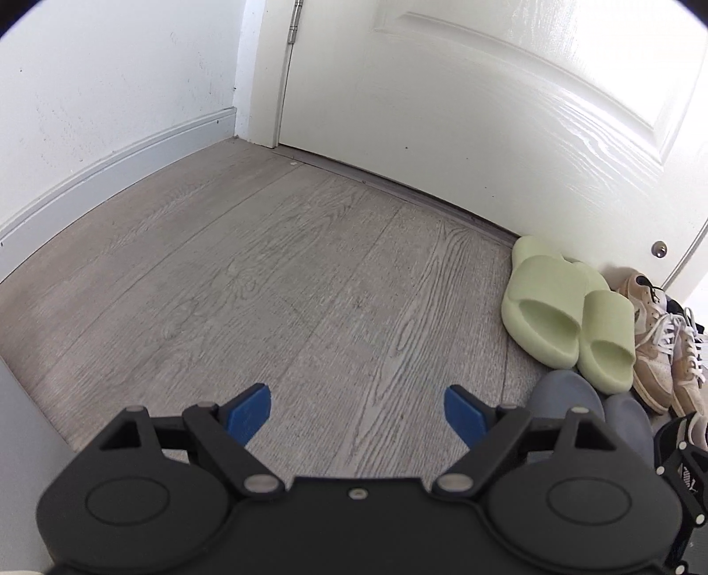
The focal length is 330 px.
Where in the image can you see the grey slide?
(566,393)

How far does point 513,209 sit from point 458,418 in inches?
18.53

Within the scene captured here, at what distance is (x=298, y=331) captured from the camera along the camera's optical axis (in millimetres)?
301

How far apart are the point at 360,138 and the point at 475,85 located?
8.43 inches

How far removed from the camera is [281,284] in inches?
13.29

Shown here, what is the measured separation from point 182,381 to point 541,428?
0.841 feet

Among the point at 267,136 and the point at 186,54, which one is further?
the point at 267,136

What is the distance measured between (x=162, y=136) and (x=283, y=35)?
26.8cm

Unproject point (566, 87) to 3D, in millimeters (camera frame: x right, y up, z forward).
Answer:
(296, 315, 324)

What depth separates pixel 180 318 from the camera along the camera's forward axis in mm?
278

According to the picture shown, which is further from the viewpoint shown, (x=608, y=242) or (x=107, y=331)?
(x=608, y=242)

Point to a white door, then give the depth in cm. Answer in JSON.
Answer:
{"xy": [486, 110], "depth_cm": 40.1}

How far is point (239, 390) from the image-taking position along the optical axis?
0.247m

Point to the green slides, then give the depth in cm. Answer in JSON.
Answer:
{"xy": [544, 309], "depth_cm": 33.7}

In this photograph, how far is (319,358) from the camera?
28.6 centimetres

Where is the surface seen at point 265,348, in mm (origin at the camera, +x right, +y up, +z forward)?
(-84, -38, 280)

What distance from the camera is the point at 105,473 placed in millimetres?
50

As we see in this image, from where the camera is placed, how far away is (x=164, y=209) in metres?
0.381

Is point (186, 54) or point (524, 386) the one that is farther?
point (186, 54)

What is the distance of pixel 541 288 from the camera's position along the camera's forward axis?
0.345 meters
